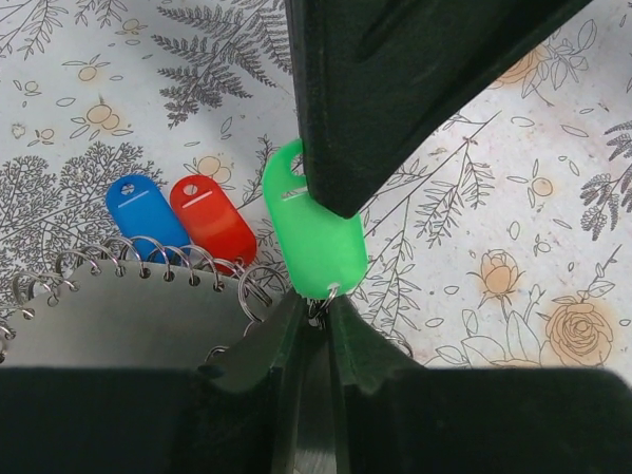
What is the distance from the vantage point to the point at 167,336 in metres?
0.151

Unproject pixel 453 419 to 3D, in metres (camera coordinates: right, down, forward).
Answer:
(0.011, 0.014, 0.032)

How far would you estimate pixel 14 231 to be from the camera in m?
0.177

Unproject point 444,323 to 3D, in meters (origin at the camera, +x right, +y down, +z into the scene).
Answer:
(0.052, 0.035, 0.164)

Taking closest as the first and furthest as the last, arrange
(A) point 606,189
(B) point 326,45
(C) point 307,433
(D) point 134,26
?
(B) point 326,45
(C) point 307,433
(A) point 606,189
(D) point 134,26

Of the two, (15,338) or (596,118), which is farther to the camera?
(596,118)

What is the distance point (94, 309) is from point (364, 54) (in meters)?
0.134

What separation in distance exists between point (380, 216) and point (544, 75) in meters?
0.113

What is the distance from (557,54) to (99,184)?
229 mm

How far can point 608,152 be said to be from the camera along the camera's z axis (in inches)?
7.34

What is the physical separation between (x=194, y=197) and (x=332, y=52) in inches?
4.49

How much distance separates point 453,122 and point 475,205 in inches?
1.65

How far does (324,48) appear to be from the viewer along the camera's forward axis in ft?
0.239

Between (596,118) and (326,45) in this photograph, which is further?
(596,118)

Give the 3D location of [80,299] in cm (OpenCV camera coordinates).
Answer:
(-8.8, 2.3, 15.4)

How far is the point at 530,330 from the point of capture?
16.3 centimetres

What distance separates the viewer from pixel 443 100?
85 millimetres

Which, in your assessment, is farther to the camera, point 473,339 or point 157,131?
point 157,131

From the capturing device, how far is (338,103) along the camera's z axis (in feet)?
0.263

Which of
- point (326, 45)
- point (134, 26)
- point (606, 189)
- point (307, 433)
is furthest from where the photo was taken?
point (134, 26)

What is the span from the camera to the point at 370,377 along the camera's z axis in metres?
0.073

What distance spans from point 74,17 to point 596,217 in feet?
0.884

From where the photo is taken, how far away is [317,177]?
0.093 m
